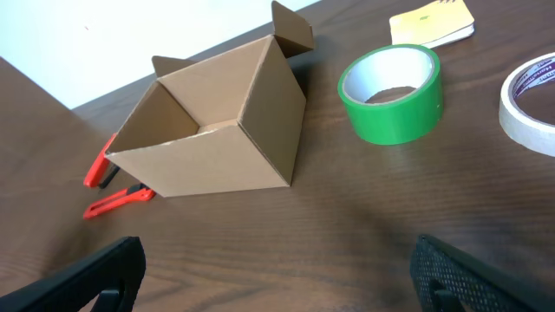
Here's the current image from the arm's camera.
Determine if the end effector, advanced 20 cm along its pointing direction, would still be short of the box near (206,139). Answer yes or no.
No.

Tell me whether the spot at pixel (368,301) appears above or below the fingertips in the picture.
Below.

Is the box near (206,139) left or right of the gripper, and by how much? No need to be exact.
Left by 6 cm.

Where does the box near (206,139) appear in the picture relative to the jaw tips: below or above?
Above.

